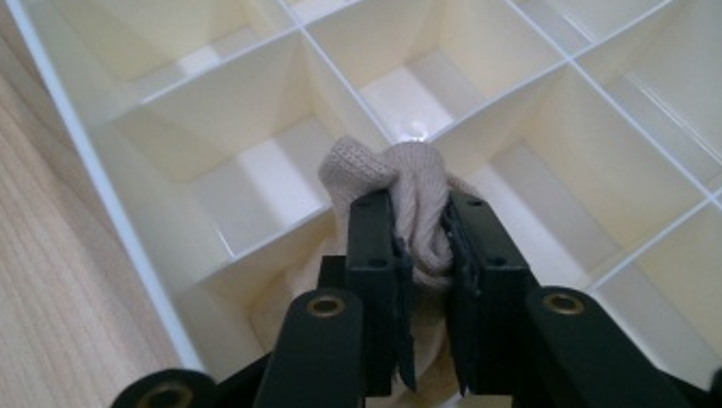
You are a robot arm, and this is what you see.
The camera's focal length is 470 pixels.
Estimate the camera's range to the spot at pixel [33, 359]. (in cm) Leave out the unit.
15.8
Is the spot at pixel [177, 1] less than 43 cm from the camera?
yes
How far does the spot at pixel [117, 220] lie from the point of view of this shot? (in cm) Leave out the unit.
9.3
